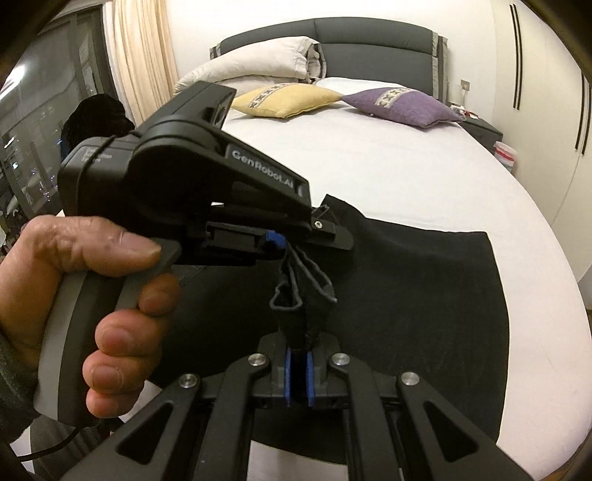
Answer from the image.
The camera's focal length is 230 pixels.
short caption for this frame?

Handling black fabric in a bedroom

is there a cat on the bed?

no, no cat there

Compute the depth of the purple pillow near column 400, row 105 in camera coordinates. (Unit: cm)

67.0 cm

The white bed near column 369, row 166 — depth in cm?

43.0 cm

How far is the rolled duvet near column 252, row 63 from where the picture was taken in cm?

104.3 cm

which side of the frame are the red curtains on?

The curtains are on the left, but they're cream, not red.

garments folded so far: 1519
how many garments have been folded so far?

1519 garments have been folded so far.

What is the depth value of point column 228, row 376 in cm?

7.4 cm

